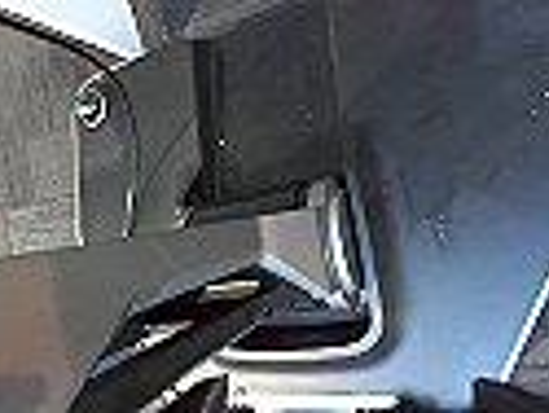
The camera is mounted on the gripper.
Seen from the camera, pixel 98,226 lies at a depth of 22.5 inches.
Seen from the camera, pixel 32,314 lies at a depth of 4.7 inches.
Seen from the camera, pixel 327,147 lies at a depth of 18.0 inches.
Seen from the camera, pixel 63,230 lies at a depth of 39.8 inches.
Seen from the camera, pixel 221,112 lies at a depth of 21.1 inches.
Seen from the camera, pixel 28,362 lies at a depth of 4.5 inches.
